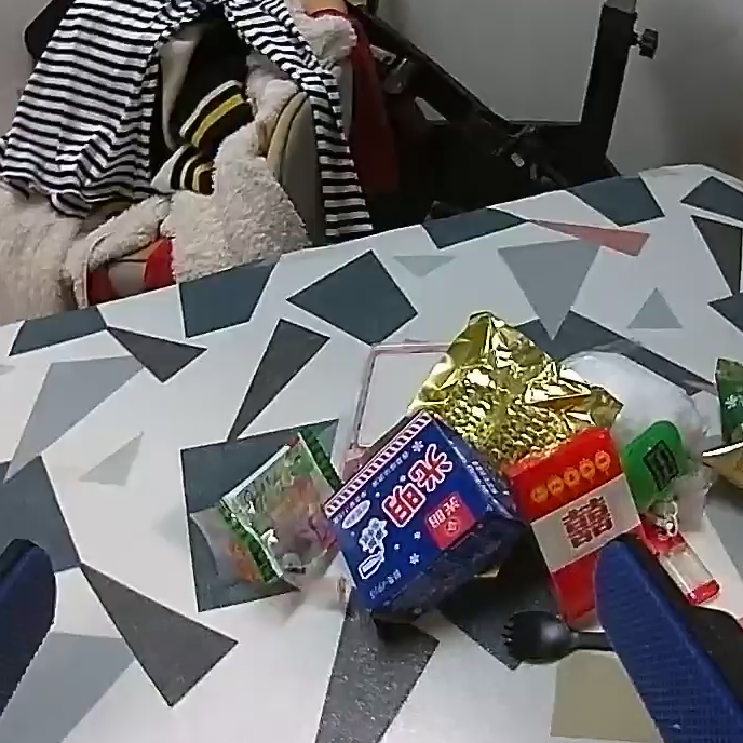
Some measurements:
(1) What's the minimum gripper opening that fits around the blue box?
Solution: 8.9 cm
